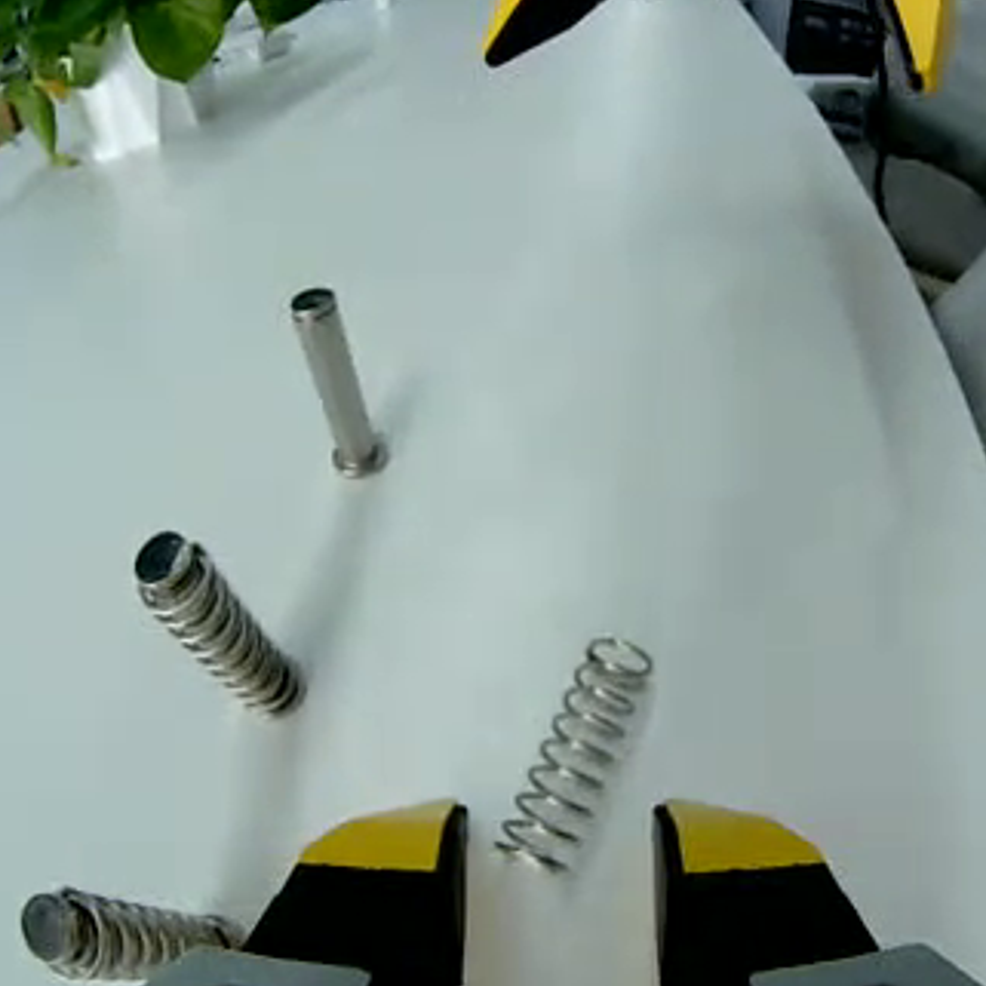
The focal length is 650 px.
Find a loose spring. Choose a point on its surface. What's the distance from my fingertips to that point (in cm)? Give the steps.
Where the fingertips would meet: pixel (565, 832), depth ≈ 11.6 cm
Loose spring: pixel (579, 754), depth ≈ 13.5 cm
Forward = object depth - fingertip depth = 13.5 - 11.6 = 1.9 cm
Right of the fingertips ≈ 0.3 cm
Down from the fingertips ≈ -0.9 cm
Straight-line distance = sqrt(forward^2 + right^2 + down^2) = sqrt(1.9^2 + 0.3^2 + (-0.9)^2) = 2.1 cm
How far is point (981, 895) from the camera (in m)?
0.108
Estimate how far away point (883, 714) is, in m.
0.138
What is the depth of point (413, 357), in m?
0.215
